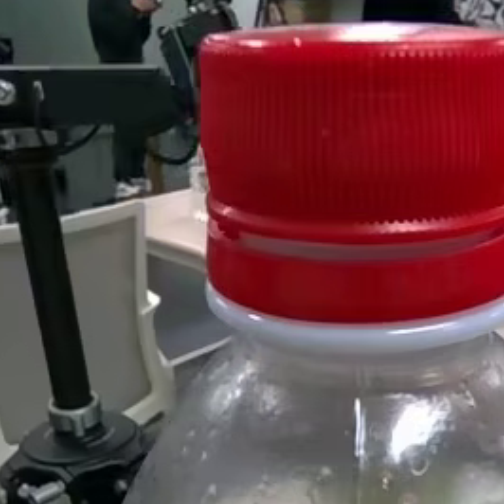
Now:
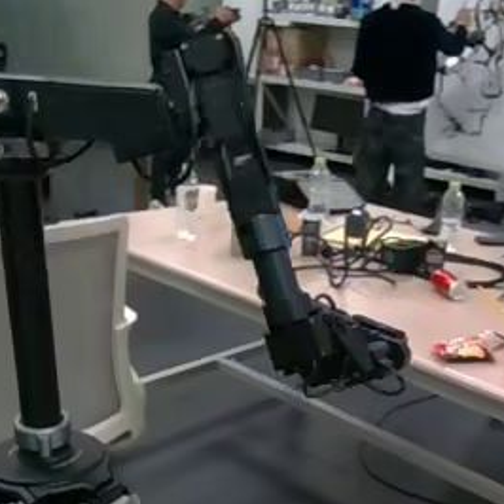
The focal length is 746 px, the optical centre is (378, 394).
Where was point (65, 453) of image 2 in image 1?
[98, 432]
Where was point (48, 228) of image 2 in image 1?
[66, 217]
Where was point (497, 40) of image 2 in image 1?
out of view
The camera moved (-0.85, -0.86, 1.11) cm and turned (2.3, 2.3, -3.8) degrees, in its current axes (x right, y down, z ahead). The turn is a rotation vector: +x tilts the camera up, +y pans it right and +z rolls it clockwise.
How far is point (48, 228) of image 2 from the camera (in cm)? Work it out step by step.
In image 1: (66, 217)
Lens distortion: small
Without the rotation = (66, 217) rotated by (-2.3, -2.3, 3.8) degrees = (45, 224)
Parallax in y = 224 - 228 = -4 px, too small to triangulate
Depth ~ 147.2 cm
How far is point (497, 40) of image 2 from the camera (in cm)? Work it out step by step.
In image 1: out of view, so can't triangulate
Depth ~ 579.4 cm
